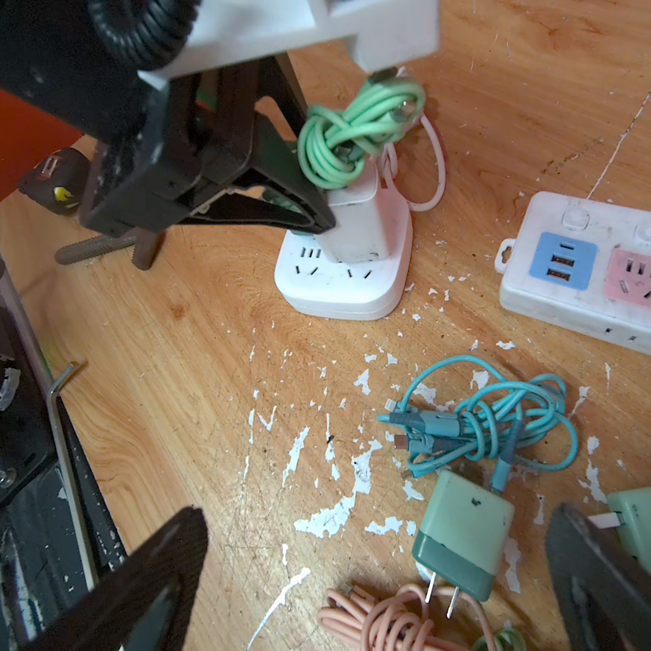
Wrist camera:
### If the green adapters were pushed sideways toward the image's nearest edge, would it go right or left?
right

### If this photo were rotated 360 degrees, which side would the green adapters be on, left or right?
right

